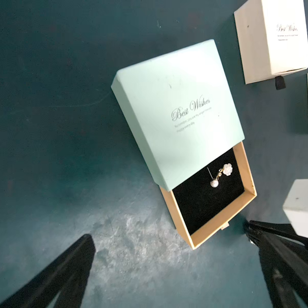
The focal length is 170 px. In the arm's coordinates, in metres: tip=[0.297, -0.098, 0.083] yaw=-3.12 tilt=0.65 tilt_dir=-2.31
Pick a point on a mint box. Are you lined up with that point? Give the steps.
Mint box: pixel (179, 107)
Spot straight below the gripper: (142, 207)
Error right in the picture ~ 0.019 m
Error up in the picture ~ 0.081 m
Picture right, in the arm's axes = (cos(yaw), sin(yaw)) = (cos(-3.12), sin(-3.12)) = (-1.000, -0.022)
Picture up, in the arm's axes = (-sin(yaw), cos(yaw)) = (0.022, -1.000)
Move = error right * picture right + error up * picture up = 0.019 * (-1.000, -0.022) + 0.081 * (0.022, -1.000) = (-0.017, -0.081) m
Target = tip + move = (0.297, -0.098) + (-0.017, -0.081) = (0.280, -0.179) m
Length of the move = sqrt((-0.017)**2 + (-0.081)**2) = 0.083 m
Lined up (within 0.02 m)? 0.083 >= 0.02, so no
